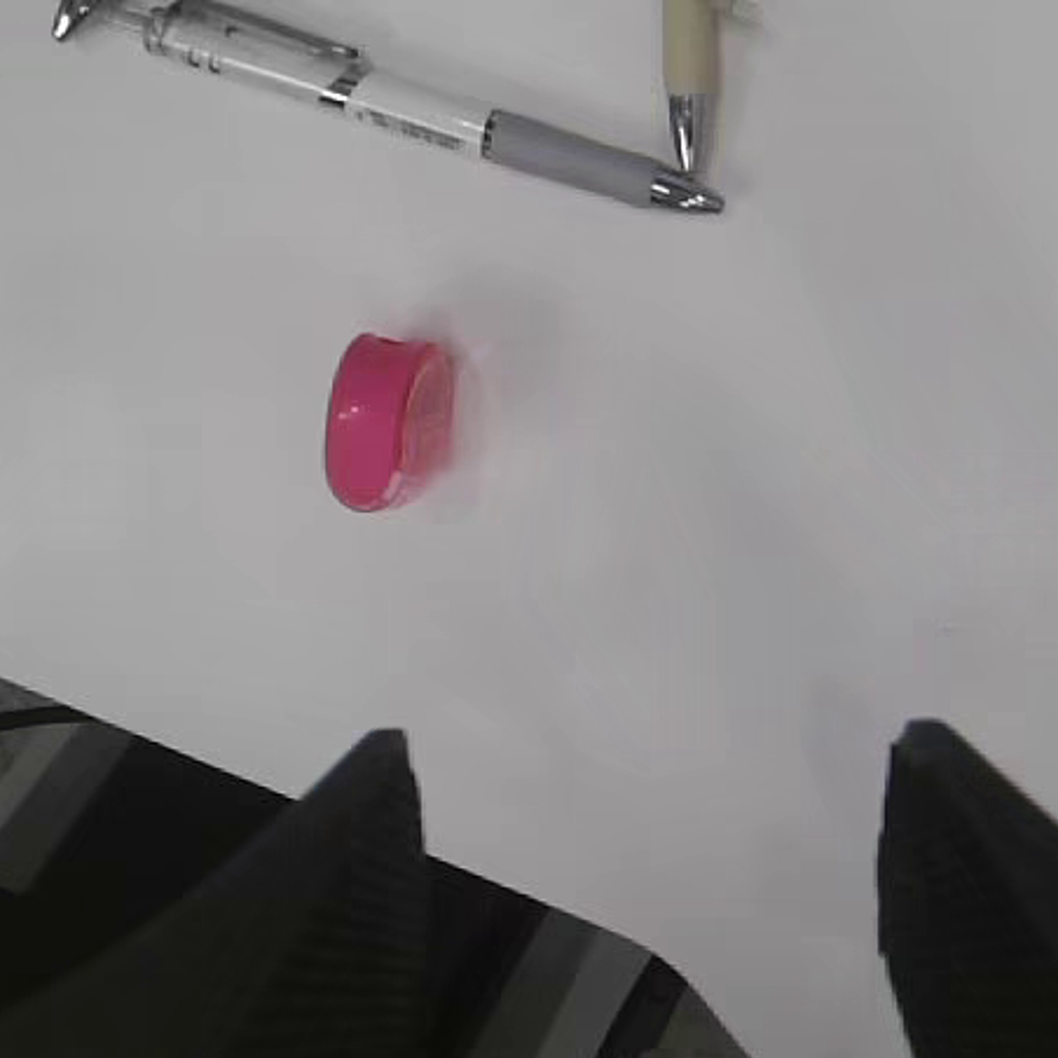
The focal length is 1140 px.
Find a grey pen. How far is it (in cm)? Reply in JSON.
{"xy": [406, 106], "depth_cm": 26.5}
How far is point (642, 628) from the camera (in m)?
0.300
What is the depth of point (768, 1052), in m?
0.328
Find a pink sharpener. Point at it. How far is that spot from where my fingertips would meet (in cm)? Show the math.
Where the fingertips would meet: pixel (644, 758), depth ~ 12.1 cm
Pink sharpener: pixel (387, 422), depth ~ 25.9 cm
Forward = object depth - fingertip depth = 25.9 - 12.1 = 13.8 cm
Right of the fingertips ~ -5.9 cm
Down from the fingertips ~ -4.7 cm
Total distance = sqrt(forward**2 + right**2 + down**2) = sqrt(13.8**2 + (-5.9)**2 + (-4.7)**2) = 15.7 cm
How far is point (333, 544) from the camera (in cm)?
30.7
